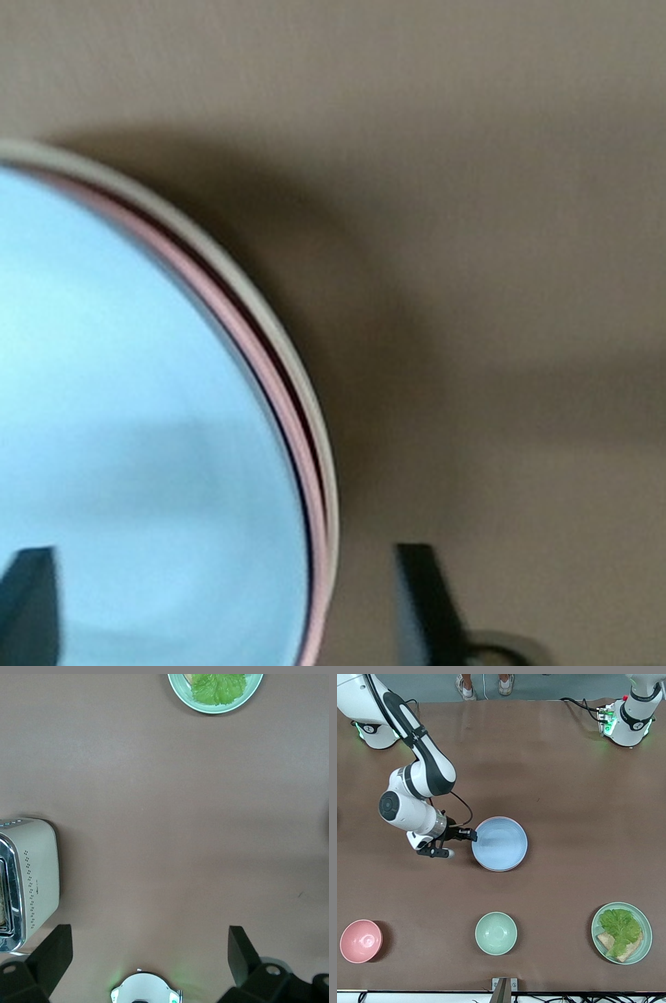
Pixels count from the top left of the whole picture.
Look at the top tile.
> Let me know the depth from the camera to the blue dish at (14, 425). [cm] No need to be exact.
roughly 26cm
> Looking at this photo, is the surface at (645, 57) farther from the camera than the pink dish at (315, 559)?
no
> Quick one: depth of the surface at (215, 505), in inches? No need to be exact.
roughly 9in
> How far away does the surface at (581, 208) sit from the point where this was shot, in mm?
roughly 204mm
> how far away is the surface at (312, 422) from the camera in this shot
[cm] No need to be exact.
roughly 22cm
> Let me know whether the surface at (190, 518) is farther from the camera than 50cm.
no
